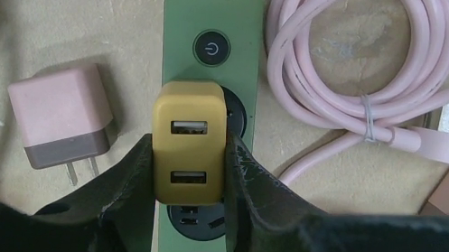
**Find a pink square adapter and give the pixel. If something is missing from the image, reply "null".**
column 64, row 115

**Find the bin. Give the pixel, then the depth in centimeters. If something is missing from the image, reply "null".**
null

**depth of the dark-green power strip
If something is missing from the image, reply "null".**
14.6 centimetres

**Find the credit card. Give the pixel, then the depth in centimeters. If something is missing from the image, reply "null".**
null

